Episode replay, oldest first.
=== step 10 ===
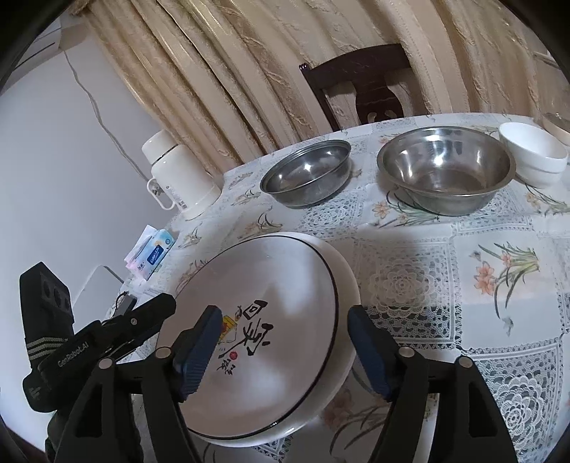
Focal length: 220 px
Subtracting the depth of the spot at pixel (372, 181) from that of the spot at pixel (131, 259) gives 0.15 m.
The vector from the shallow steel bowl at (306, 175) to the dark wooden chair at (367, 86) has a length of 0.50 m.
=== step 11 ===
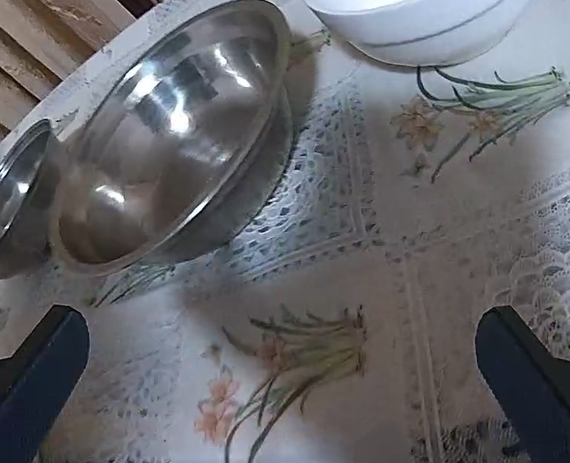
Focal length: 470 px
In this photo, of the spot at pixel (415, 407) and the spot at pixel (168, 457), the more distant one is the spot at pixel (168, 457).
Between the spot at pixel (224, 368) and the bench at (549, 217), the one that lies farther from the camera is the spot at pixel (224, 368).
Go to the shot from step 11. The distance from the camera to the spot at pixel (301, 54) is 0.26 m.
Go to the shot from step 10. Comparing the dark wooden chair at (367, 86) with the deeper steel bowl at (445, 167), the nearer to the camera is the deeper steel bowl.
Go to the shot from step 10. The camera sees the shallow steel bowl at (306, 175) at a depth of 0.35 m.
